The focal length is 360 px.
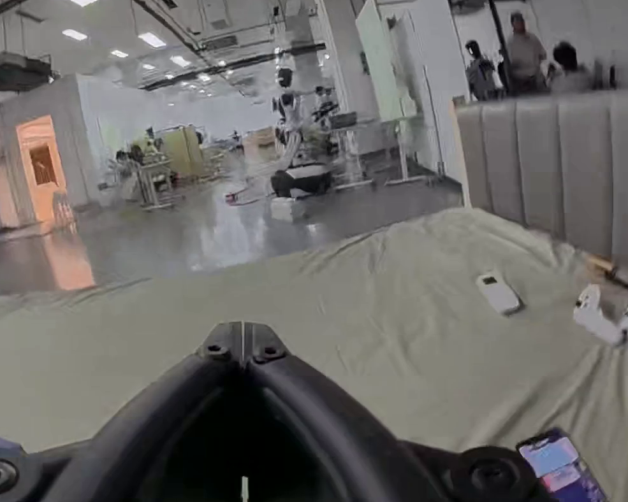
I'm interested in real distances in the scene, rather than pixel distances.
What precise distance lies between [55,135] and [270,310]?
7.481m

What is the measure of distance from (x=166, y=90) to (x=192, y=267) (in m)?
5.776

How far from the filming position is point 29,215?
5930 millimetres

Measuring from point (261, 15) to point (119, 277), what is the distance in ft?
22.301

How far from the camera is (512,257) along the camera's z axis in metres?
0.808

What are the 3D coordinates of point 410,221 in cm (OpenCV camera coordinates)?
(33.5, -9.2, 123.0)

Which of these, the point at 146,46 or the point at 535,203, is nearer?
the point at 535,203

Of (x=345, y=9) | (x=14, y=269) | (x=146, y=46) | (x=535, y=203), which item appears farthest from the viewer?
(x=146, y=46)

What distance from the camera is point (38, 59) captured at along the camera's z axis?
5.210 m

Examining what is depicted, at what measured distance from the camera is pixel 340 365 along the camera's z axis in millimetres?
616

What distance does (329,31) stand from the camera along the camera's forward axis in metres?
5.287

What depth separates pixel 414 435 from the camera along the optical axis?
44.3 cm

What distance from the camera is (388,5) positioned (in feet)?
17.835

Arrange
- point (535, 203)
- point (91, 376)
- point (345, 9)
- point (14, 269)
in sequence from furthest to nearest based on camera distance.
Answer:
point (345, 9)
point (14, 269)
point (535, 203)
point (91, 376)

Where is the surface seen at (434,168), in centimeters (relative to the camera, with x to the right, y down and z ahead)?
(135.3, -85.3, 383.2)

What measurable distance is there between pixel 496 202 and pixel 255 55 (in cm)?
732.2

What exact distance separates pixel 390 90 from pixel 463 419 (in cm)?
395.5

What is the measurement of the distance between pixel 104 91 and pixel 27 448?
316.56 inches

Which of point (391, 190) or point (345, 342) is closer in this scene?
point (345, 342)

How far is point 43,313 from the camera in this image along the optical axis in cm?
93.2

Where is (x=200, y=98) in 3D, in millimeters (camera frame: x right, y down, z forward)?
(-2357, -3194, 6864)

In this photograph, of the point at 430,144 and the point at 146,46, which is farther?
the point at 146,46

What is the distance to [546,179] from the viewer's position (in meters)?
0.784
